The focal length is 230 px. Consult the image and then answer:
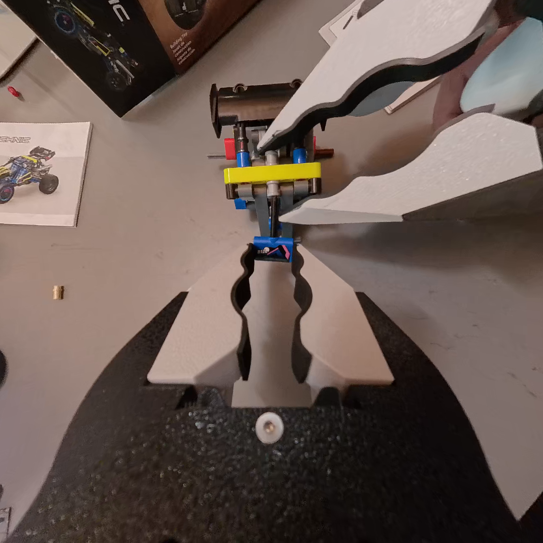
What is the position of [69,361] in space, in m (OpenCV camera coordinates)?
(-0.171, 0.077, 0.193)

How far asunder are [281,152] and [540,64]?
3.96 inches

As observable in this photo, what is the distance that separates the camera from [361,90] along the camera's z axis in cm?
9.5

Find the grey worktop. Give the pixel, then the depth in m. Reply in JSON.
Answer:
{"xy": [147, 249], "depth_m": 0.199}

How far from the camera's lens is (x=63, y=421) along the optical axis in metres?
0.188

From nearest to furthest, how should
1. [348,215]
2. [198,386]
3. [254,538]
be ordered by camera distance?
[254,538]
[198,386]
[348,215]

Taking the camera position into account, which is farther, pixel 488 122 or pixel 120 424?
pixel 488 122

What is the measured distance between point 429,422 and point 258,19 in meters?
0.320

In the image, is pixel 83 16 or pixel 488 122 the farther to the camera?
pixel 83 16

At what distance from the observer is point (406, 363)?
0.223 feet

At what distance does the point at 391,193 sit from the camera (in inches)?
3.71

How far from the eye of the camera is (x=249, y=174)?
0.127 m

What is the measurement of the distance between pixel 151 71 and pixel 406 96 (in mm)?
217

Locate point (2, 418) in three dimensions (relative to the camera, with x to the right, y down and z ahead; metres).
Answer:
(-0.228, 0.125, 0.194)

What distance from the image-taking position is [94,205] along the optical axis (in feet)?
0.689

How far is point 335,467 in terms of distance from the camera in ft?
0.145

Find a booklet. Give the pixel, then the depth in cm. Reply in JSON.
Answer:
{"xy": [38, 173], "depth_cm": 21.9}

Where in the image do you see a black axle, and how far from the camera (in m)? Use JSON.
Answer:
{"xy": [273, 217], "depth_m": 0.135}

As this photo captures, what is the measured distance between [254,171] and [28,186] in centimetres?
24.2

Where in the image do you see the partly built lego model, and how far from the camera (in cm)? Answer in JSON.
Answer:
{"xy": [269, 176], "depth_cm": 12.6}

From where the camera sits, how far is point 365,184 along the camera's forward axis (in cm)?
9.8
